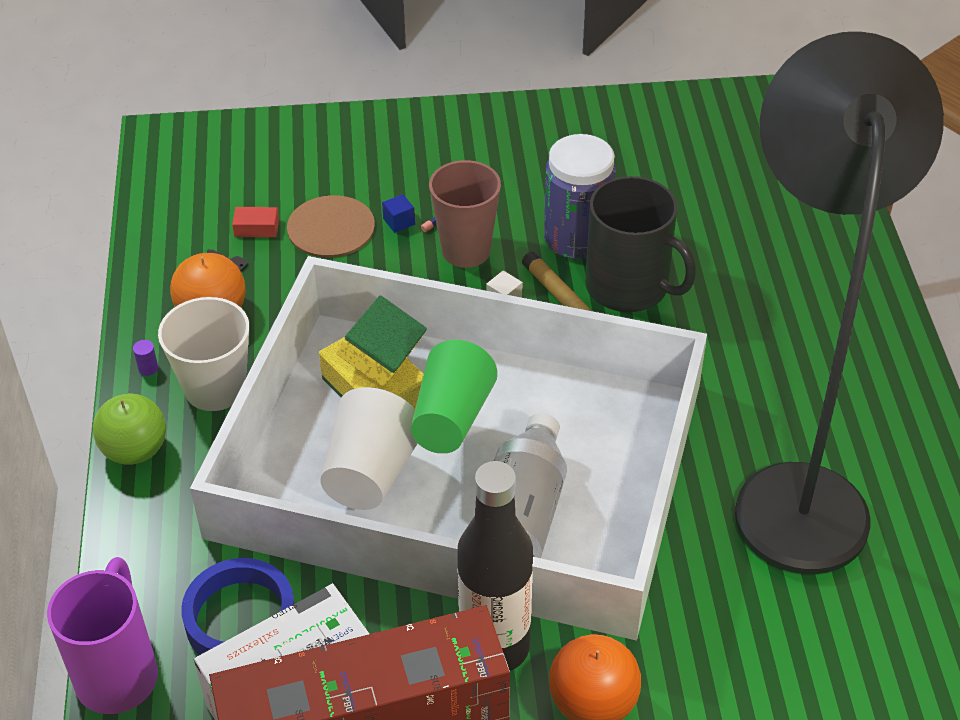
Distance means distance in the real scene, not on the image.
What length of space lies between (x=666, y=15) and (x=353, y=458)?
197.1 cm

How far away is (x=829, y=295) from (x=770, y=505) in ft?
0.985

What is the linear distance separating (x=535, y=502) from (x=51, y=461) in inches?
48.27

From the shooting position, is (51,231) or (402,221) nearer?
(402,221)

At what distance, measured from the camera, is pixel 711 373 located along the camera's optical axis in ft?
5.035

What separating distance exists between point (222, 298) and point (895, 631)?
2.326 feet

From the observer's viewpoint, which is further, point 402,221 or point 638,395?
point 402,221

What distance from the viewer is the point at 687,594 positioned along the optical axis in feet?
4.465

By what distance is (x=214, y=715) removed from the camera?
4.172ft

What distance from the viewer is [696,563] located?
1383 millimetres

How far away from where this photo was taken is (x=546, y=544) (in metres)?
1.394

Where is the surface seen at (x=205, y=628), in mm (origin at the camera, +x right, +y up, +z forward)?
(-237, -232, 1341)

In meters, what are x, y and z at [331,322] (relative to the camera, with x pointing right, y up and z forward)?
(-0.151, 0.038, 1.581)

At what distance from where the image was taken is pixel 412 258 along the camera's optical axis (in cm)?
164.7

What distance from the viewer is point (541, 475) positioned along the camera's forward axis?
1.368m

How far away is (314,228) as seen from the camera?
1673 millimetres

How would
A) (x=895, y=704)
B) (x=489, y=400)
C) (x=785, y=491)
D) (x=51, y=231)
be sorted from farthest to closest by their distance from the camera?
1. (x=51, y=231)
2. (x=489, y=400)
3. (x=785, y=491)
4. (x=895, y=704)
